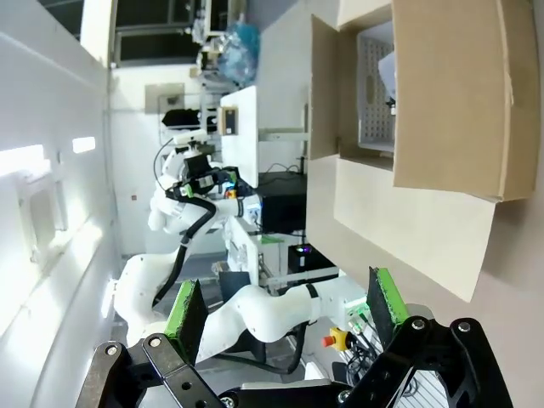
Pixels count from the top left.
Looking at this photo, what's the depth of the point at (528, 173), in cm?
Approximately 26.9 centimeters.
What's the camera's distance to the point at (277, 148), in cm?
Approximately 310.6 centimeters.
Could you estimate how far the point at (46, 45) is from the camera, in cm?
Approximately 218.8 centimeters.
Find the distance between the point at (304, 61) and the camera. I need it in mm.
Approximately 2585 millimeters.
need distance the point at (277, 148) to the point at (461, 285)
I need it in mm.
Approximately 2896 millimeters.
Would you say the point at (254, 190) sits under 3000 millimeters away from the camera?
Yes.
